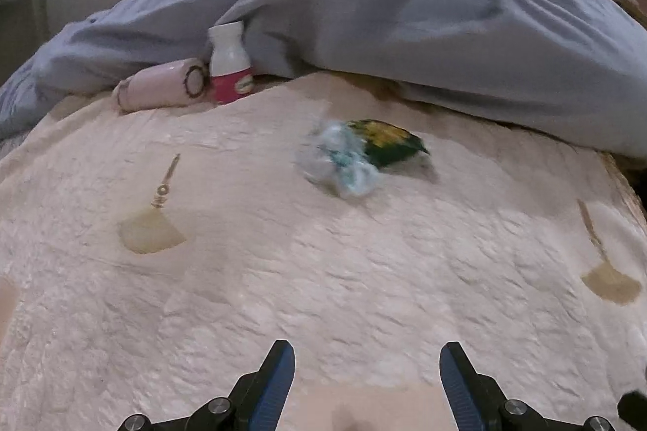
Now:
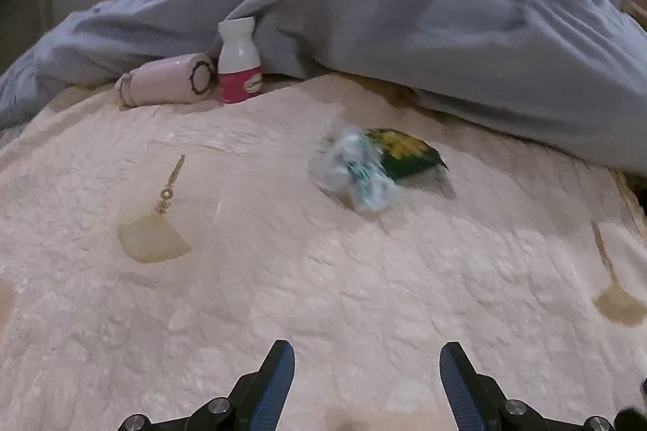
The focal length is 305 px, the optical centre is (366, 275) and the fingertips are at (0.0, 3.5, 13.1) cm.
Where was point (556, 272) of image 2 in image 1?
[543, 251]
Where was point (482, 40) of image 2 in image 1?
[460, 30]
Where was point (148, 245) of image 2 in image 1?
[146, 237]
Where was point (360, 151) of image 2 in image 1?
[343, 141]
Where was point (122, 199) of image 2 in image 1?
[121, 198]
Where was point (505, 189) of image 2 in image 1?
[489, 172]
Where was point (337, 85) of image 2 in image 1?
[324, 82]
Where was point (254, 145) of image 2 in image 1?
[245, 142]
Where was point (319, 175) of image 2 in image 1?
[304, 165]
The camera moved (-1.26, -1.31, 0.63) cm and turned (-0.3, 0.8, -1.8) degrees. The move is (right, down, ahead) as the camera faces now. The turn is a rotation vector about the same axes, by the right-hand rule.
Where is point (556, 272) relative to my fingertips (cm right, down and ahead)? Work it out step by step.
Same point in image 1: (543, 251)
Lens distortion: too large to triangulate
Depth ≈ 19.8 cm
Right of the camera ≈ 14.4 cm
Down from the camera ≈ -0.2 cm
From the fingertips = (right, down, depth) - fingertips = (14.4, -0.2, 19.8) - (0.0, 3.5, 13.1) = (14.4, -3.7, 6.7) cm
Between the fingers? no
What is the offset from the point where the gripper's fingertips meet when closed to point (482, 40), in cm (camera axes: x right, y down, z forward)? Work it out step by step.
Same point in image 1: (460, 30)
Lens distortion: too large to triangulate
Depth ≈ 17.7 cm
Right of the camera ≈ 9.4 cm
Down from the camera ≈ -18.9 cm
From the fingertips = (right, down, depth) - fingertips = (9.4, -18.9, 17.7) - (0.0, 3.5, 13.1) = (9.4, -22.4, 4.6) cm
Between the fingers? no
